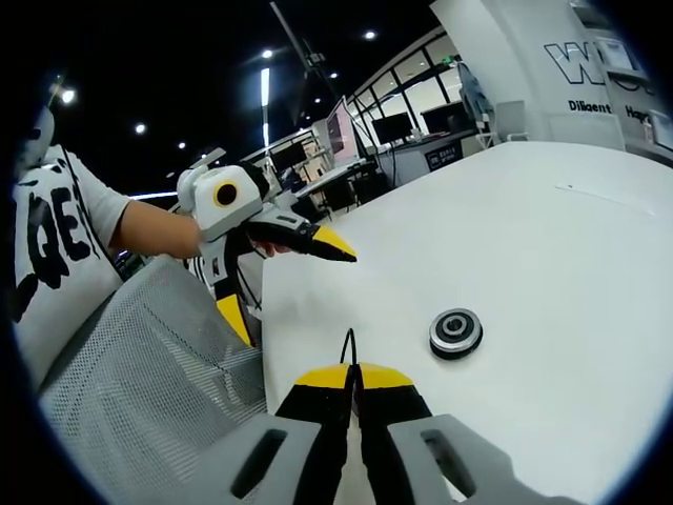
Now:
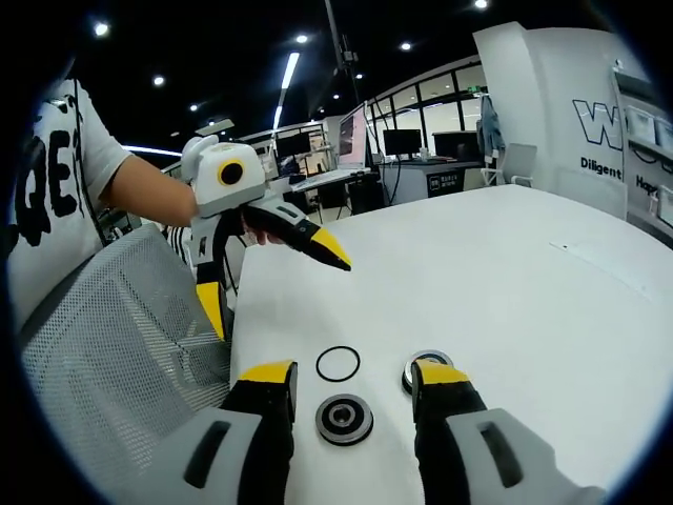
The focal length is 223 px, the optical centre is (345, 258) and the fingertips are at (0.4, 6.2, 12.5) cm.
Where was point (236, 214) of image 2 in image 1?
[240, 232]
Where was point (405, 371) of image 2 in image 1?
[432, 337]
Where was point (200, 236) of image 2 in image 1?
[211, 258]
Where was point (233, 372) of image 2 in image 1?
[267, 374]
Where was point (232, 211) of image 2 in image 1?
[236, 230]
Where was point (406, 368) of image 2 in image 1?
[432, 334]
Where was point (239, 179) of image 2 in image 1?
[234, 198]
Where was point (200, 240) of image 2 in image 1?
[212, 262]
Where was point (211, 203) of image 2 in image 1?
[214, 226]
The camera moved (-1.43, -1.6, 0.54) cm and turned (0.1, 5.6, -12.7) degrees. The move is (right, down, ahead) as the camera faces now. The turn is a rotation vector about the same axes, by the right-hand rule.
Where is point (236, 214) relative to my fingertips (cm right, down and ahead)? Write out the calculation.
In image 1: (240, 232)
Lens distortion: too large to triangulate
Estimated depth ≈ 22.1 cm
Right of the camera ≈ -12.1 cm
Down from the camera ≈ -4.9 cm
Offset = (right, down, depth) - fingertips = (-12.1, -4.9, 22.1) - (0.4, 6.2, 12.5) = (-12.5, -11.1, 9.6) cm
Between the fingers? no
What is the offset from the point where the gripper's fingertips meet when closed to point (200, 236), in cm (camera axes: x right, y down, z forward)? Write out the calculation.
In image 1: (211, 258)
Lens distortion: too large to triangulate
Estimated depth ≈ 18.3 cm
Right of the camera ≈ -14.2 cm
Down from the camera ≈ -2.1 cm
Offset = (right, down, depth) - fingertips = (-14.2, -2.1, 18.3) - (0.4, 6.2, 12.5) = (-14.6, -8.3, 5.8) cm
Between the fingers? no
